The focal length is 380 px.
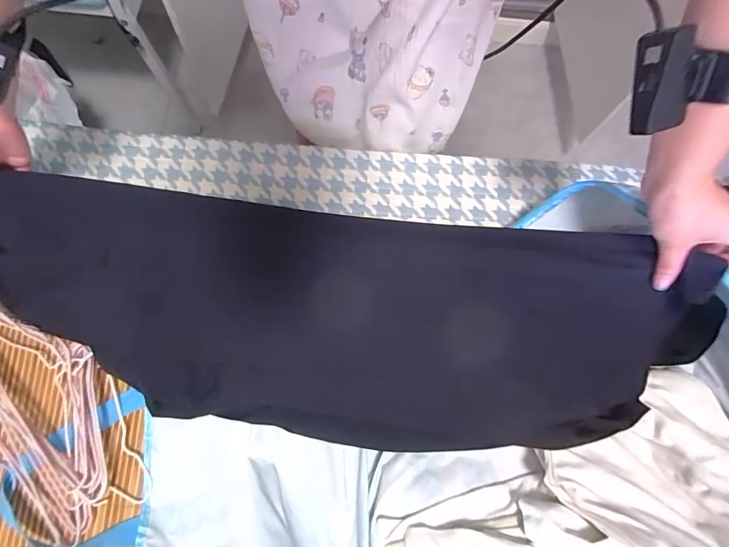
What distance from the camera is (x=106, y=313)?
0.473m

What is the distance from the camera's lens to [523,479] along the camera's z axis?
1.549 feet

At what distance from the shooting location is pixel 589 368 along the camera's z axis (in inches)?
18.29

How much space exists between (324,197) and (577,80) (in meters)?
0.990

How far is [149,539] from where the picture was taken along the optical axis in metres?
0.412

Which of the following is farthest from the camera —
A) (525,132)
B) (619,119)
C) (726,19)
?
(525,132)

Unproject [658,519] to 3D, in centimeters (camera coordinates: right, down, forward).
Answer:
(29.4, 25.0, 39.8)

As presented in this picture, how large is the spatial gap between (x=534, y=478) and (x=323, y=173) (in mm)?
499

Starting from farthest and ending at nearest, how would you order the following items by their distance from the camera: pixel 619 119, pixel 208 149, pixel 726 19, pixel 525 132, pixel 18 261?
pixel 525 132
pixel 619 119
pixel 208 149
pixel 18 261
pixel 726 19

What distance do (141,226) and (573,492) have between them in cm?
60.5

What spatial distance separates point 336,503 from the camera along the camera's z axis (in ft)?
1.472

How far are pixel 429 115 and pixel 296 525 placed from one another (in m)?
0.590

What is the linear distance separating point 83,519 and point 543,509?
1.782ft

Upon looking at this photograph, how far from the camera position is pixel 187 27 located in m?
0.846

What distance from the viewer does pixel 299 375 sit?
1.630ft

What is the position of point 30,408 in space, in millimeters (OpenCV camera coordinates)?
(-455, 184, 471)

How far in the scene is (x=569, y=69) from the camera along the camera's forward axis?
1.221m

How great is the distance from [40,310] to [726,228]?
2.490 ft

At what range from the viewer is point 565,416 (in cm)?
46.2

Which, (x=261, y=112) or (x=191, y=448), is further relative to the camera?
(x=261, y=112)

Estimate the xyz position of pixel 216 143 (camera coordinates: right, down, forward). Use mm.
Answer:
(-235, -202, 594)

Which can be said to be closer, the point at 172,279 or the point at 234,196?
the point at 172,279

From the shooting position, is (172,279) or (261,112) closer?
(172,279)
